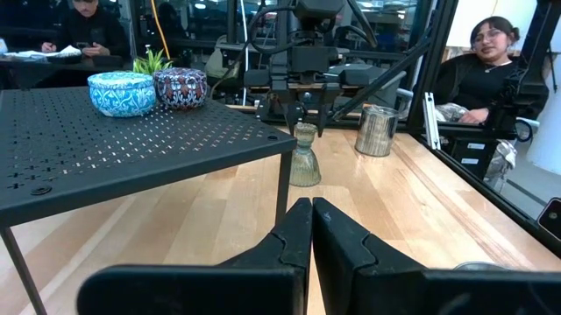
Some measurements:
Operator: Where does the blue patterned cup @ <121, 90> sit, left or right, with respect to the gripper?
Robot: left
Operator: Where does the purple patterned holder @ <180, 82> sit, left or right, with respect to the gripper?
Robot: left
Operator: What is the depth gap between the gripper fingertips and the purple patterned holder, along the approach direction only? I need it in cm. Number only.
Robot: 23.3
